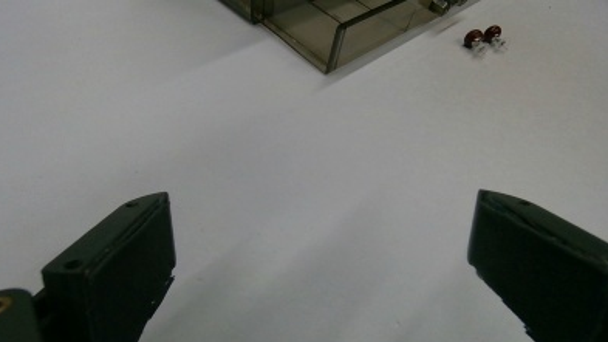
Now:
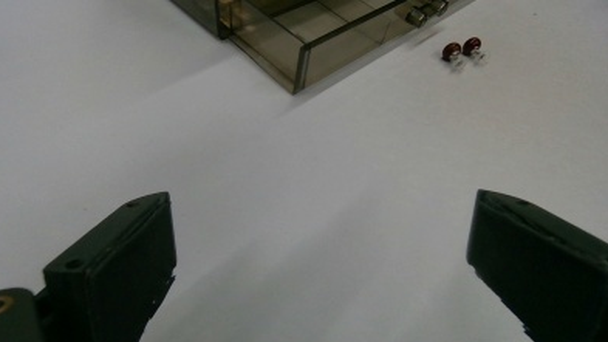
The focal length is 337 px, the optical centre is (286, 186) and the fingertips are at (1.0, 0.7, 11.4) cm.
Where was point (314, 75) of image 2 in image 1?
[346, 55]
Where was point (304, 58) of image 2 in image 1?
[339, 36]
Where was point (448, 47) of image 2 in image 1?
[470, 34]
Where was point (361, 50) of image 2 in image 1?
[386, 36]
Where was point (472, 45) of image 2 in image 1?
[493, 33]
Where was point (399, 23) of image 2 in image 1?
[423, 12]
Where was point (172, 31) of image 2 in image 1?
[206, 16]
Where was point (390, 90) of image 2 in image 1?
[416, 73]
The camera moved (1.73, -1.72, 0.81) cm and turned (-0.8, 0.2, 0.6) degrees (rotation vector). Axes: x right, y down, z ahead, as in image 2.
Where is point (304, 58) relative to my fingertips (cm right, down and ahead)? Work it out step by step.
Same point in image 1: (339, 36)
Lens distortion: small
With the camera's turn undone = (339, 36) rotated by (0.8, -0.2, -0.6) degrees = (337, 30)
Parallax in x = 337 − 304 = 33 px
Pixels from centre = 337 − 286 = 51 px
Depth = (focal length × move right − pixels from centre × move ahead) ÷ parallax = (337 × 1.73 − 51 × 0.81) ÷ 33 = (583.01 − 41.31) ÷ 33 = 541.7 ÷ 33 = 16.4 cm
Right of the camera = (x − centre x) × depth ÷ focal length = (304 − 286) × 16.4 ÷ 337 = 0.9 cm
Down from the camera = (y − centre y) × depth ÷ focal length = (58 − 186) × 16.4 ÷ 337 = -6.2 cm
From the fingertips = (right, down, depth) − fingertips = (0.9, -6.2, 16.4) − (1.0, 0.7, 11.4) = (-0.1, -6.9, 5.0) cm
Would the fingertips close on that exact spot? no
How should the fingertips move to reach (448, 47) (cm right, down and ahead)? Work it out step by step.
Same point in image 1: (470, 34)
Lens distortion: small
With the camera's turn undone = (470, 34) rotated by (0.8, -0.2, -0.6) degrees = (468, 27)
Parallax in x = 468 − 448 = 20 px
Pixels from centre = 468 − 286 = 182 px
Depth = (focal length × move right − pixels from centre × move ahead) ÷ parallax = (337 × 1.73 − 182 × 0.81) ÷ 20 = (583.01 − 147.42) ÷ 20 = 435.59 ÷ 20 = 21.8 cm
Right of the camera = (x − centre x) × depth ÷ focal length = (448 − 286) × 21.8 ÷ 337 = 10.5 cm
Down from the camera = (y − centre y) × depth ÷ focal length = (47 − 186) × 21.8 ÷ 337 = -9.0 cm
From the fingertips = (right, down, depth) − fingertips = (10.5, -9.0, 21.8) − (1.0, 0.7, 11.4) = (9.5, -9.7, 10.4) cm
Would the fingertips close on that exact spot? no
